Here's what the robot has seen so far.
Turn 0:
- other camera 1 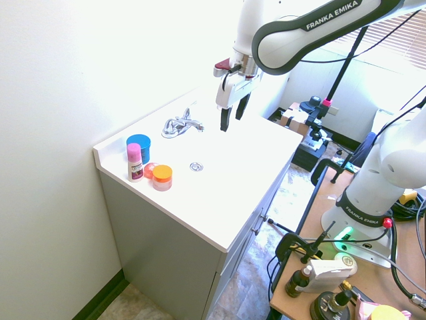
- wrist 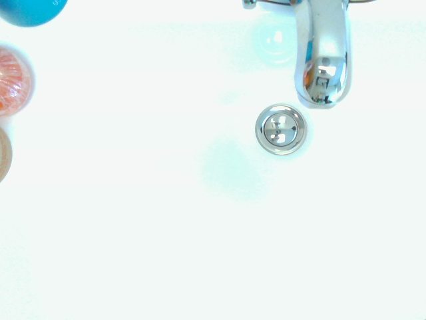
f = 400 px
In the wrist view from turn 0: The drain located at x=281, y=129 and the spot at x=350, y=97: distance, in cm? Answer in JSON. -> {"value_cm": 9.2}
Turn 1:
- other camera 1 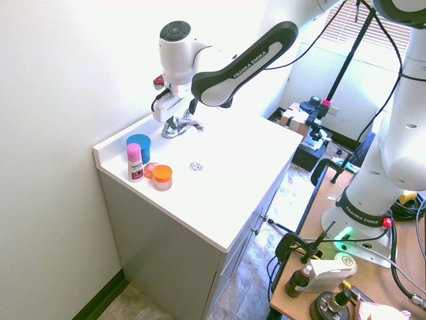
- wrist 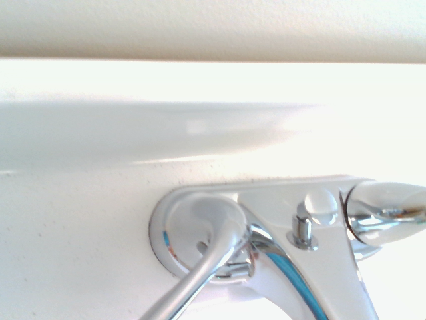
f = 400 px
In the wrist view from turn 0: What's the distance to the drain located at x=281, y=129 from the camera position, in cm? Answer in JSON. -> {"value_cm": 49.8}
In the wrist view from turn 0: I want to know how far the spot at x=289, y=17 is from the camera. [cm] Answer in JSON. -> {"value_cm": 51.4}
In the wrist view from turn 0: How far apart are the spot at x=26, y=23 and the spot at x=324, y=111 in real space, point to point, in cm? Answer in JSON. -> {"value_cm": 39.3}
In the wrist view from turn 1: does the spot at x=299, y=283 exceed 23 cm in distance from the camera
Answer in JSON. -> {"value": false}
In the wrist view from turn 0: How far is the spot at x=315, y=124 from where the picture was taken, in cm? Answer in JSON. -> {"value_cm": 50.0}
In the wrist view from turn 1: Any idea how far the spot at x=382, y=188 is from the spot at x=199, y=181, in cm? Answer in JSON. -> {"value_cm": 9.5}
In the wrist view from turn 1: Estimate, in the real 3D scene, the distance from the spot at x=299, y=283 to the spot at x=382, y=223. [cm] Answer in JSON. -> {"value_cm": 5.9}
